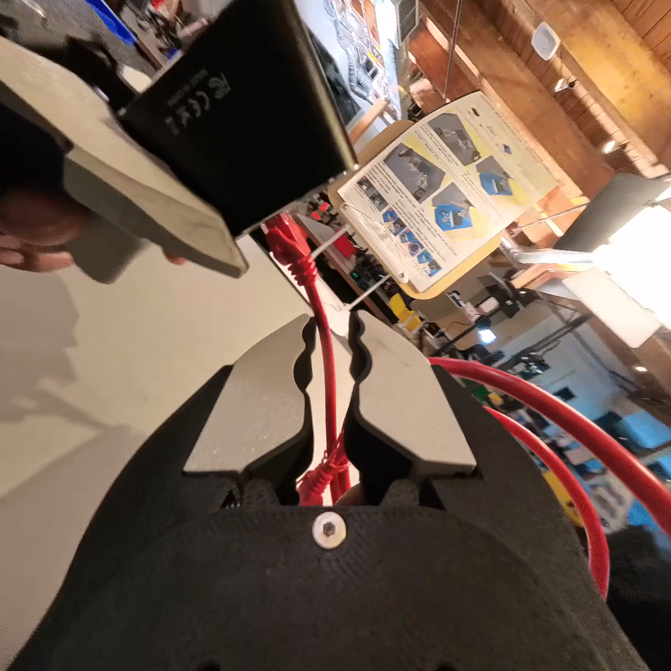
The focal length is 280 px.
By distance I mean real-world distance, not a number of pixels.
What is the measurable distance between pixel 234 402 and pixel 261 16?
10.6 cm

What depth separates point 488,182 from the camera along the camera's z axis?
583 millimetres

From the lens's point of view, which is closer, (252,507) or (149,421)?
(252,507)

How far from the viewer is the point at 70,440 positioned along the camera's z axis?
160 millimetres

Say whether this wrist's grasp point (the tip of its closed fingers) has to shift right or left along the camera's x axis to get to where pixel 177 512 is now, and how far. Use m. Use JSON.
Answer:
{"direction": "left", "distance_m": 0.030}

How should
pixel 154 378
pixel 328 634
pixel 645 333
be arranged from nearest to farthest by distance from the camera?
pixel 328 634 < pixel 154 378 < pixel 645 333

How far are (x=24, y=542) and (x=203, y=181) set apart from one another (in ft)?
0.578

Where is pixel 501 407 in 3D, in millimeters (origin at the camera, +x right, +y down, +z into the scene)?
(1232, 534, 2091)

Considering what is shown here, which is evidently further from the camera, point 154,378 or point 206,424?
point 154,378

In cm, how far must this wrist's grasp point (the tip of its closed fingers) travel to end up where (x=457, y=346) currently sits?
230.8

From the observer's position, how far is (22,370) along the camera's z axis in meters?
0.163

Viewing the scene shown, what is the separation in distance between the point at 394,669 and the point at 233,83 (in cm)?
13.3

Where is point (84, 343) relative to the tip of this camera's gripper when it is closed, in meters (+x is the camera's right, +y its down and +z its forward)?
(-0.176, 0.014, 0.054)

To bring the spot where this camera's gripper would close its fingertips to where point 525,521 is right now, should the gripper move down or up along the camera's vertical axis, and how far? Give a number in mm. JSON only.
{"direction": "down", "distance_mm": 45}

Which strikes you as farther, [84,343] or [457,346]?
[457,346]

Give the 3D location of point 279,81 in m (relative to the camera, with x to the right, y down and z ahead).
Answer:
(-0.016, -0.074, 0.082)

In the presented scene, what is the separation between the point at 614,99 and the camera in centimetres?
241.5

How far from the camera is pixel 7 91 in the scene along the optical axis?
72 millimetres

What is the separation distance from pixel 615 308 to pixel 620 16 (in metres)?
3.535

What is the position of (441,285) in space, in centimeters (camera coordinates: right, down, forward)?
(22.1, -10.5, 58.8)

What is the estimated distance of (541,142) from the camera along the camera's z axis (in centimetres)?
354.3

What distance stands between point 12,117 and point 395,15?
16.108ft

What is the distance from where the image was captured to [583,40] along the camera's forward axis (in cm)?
238.2

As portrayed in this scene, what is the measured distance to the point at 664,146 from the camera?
2400 mm

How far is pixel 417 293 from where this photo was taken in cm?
59.8

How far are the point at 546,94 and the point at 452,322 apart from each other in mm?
3592

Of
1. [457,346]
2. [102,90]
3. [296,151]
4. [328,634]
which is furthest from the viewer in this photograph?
[457,346]
